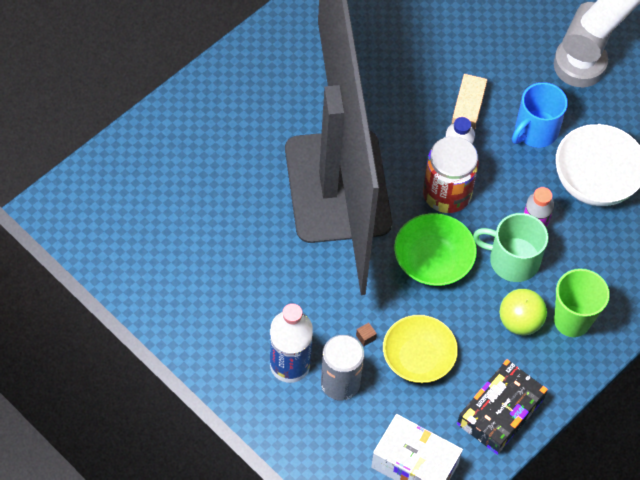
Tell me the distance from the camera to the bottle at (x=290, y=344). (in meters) 2.75
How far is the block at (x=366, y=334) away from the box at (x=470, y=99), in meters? 0.50
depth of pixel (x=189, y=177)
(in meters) 3.06
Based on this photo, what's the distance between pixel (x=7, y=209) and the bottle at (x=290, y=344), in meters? 0.61
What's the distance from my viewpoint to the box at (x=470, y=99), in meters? 3.10
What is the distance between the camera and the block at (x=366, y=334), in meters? 2.89
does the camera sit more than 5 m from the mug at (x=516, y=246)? no
